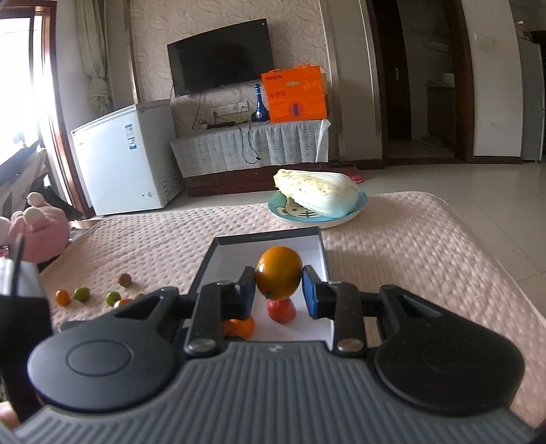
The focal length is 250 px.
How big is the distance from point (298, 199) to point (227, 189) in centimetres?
150.7

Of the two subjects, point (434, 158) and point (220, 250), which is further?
point (434, 158)

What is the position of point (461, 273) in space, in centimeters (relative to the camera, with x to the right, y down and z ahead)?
(26.3, 9.0, 28.4)

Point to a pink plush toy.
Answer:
[38,232]

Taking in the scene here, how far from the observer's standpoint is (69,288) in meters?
0.37

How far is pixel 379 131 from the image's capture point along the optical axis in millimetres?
1960

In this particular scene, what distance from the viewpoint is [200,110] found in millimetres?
2104

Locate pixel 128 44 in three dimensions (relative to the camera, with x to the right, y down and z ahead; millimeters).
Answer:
(-1480, -1651, 1787)

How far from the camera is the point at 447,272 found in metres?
0.29

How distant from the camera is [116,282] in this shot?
0.39 metres

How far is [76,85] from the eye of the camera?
66.61 inches

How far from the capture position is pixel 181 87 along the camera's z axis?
76.99 inches

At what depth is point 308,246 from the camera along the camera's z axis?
1.311ft

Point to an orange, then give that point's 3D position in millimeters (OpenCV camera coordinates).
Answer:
(279,271), at (1, 31, 127)

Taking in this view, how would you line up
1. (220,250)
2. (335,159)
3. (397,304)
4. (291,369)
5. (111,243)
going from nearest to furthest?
(291,369)
(397,304)
(220,250)
(111,243)
(335,159)

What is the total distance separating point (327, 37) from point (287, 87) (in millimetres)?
686

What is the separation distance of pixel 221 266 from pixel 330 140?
5.749ft

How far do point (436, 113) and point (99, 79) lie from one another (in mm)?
3917

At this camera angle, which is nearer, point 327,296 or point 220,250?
point 327,296
